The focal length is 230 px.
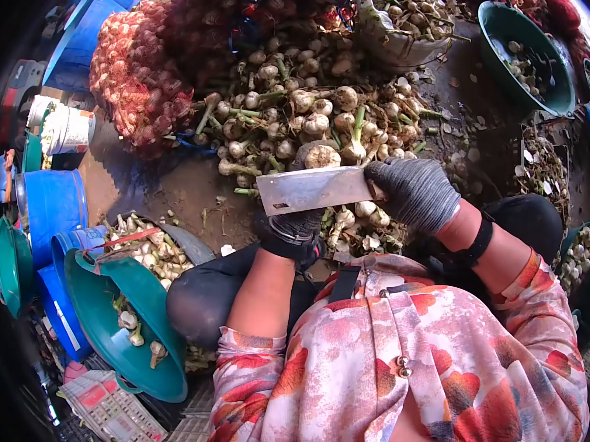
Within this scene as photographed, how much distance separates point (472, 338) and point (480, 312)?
0.054 meters

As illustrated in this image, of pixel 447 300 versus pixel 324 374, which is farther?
pixel 447 300

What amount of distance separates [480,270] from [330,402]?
9.68 inches

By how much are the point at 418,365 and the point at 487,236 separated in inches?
7.31

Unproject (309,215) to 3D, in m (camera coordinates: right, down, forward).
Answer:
(0.017, -0.007, 0.279)

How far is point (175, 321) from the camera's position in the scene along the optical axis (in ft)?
1.059

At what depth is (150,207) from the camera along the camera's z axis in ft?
2.699

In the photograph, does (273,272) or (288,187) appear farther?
(273,272)

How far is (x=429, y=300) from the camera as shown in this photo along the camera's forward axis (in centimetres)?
20.6

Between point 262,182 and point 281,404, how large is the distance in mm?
231

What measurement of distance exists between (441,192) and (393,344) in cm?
18.6

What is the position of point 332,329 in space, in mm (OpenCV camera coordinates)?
(37, 114, 216)

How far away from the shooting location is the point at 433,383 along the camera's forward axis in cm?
12.1

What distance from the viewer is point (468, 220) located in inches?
8.65

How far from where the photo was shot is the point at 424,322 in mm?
182

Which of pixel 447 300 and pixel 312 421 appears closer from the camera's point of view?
pixel 312 421

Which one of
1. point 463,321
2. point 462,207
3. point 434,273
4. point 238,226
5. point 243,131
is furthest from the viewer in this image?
point 238,226

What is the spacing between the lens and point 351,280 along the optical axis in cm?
31.9

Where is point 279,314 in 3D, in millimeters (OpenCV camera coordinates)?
(-25, 136, 310)

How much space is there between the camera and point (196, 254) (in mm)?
625

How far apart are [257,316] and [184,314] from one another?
0.445ft

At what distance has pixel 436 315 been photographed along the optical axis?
184 mm

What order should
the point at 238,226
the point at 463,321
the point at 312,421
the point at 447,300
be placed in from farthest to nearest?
the point at 238,226 > the point at 447,300 > the point at 463,321 > the point at 312,421
